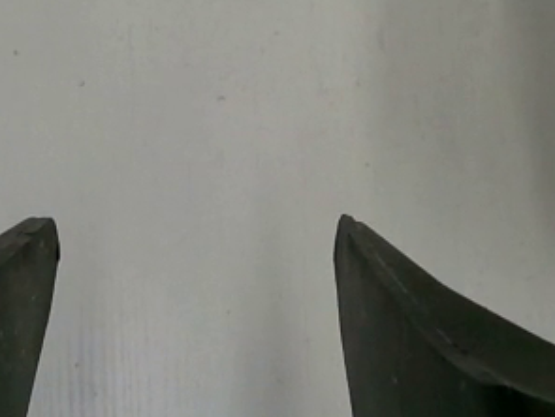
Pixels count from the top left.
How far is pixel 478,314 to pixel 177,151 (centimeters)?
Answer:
about 24.1 cm
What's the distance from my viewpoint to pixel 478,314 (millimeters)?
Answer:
about 101 mm
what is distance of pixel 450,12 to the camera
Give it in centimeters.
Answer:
about 34.4 cm
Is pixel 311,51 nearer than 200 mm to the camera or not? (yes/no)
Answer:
no
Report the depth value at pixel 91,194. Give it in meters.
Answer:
about 0.323 m
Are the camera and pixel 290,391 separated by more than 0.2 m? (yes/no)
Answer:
yes
